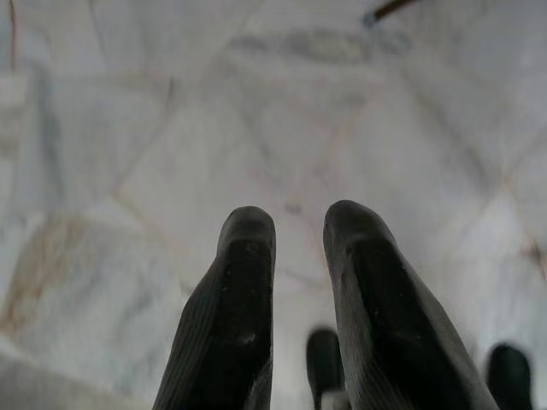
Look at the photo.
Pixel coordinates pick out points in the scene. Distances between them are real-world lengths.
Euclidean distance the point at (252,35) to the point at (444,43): 42.6 cm.
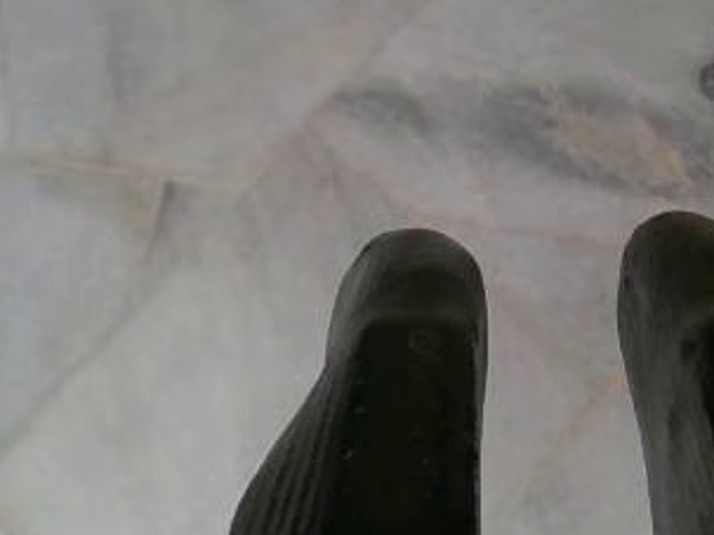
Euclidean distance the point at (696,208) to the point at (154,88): 45.5 cm.
